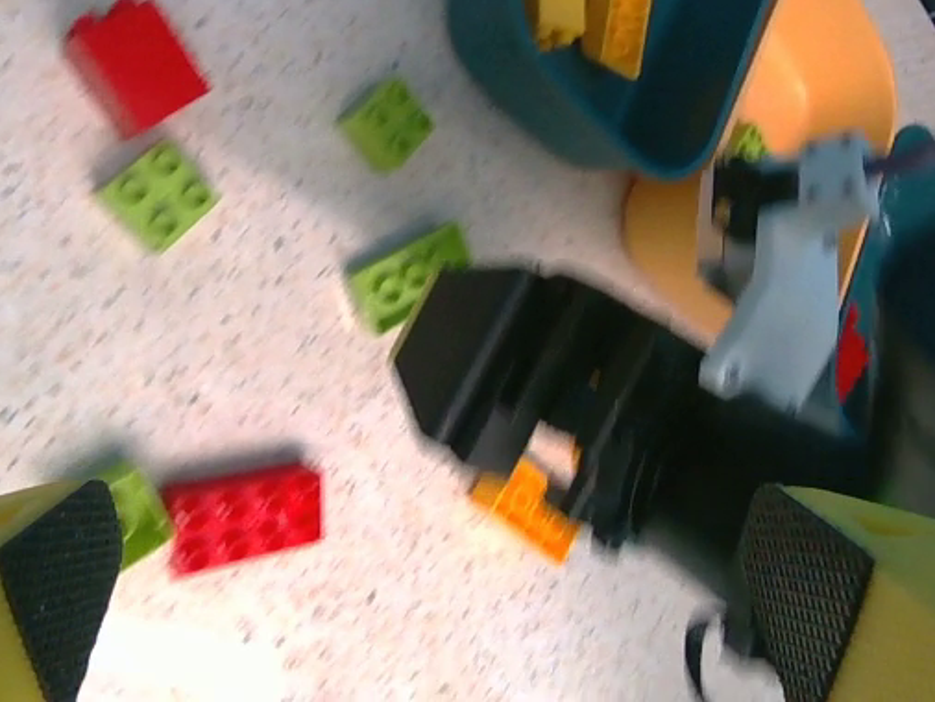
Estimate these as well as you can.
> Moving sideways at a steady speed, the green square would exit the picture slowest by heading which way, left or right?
right
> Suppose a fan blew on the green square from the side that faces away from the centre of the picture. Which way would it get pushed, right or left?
right
